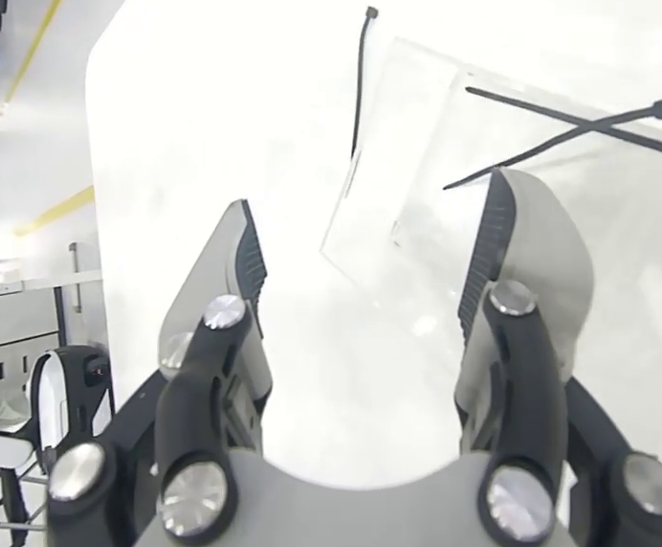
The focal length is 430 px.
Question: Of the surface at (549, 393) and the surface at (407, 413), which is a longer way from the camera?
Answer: The surface at (407, 413), I'd say.

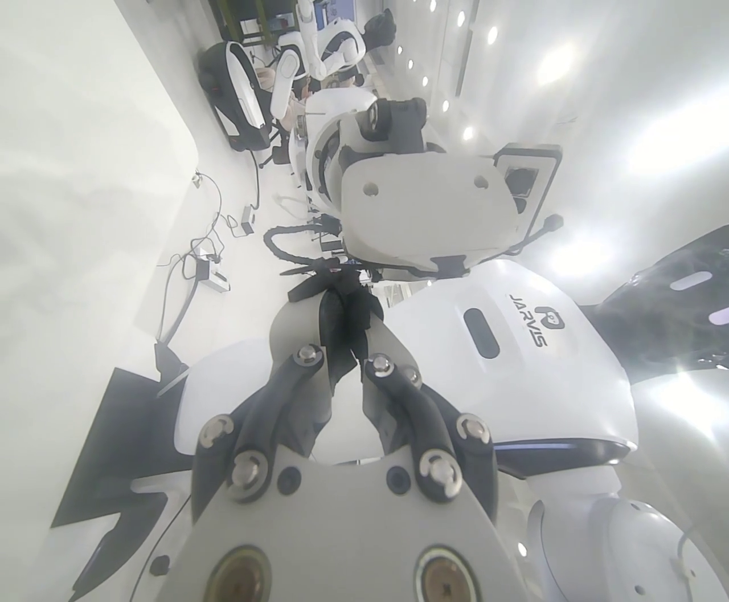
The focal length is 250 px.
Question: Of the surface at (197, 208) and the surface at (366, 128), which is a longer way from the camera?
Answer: The surface at (197, 208), I'd say.

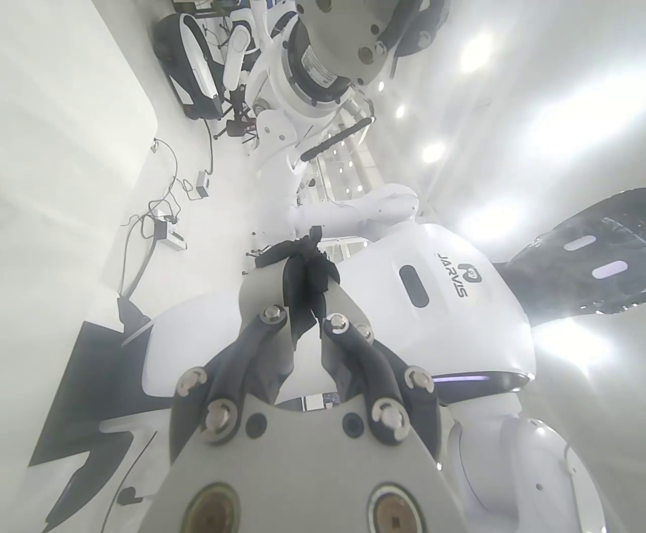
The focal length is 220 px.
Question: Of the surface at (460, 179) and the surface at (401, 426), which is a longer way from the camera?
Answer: The surface at (460, 179), I'd say.

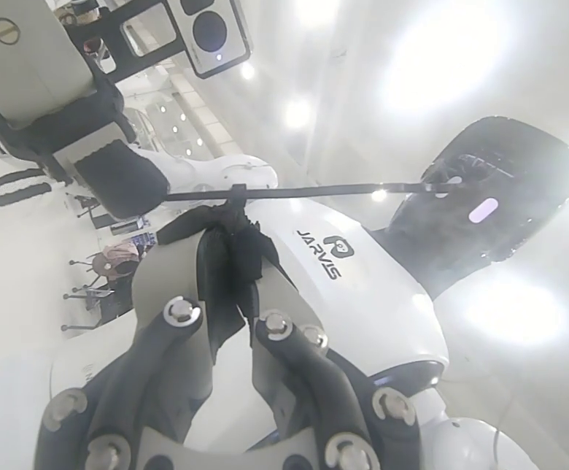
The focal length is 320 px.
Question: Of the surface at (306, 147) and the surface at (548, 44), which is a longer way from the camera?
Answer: The surface at (306, 147), I'd say.

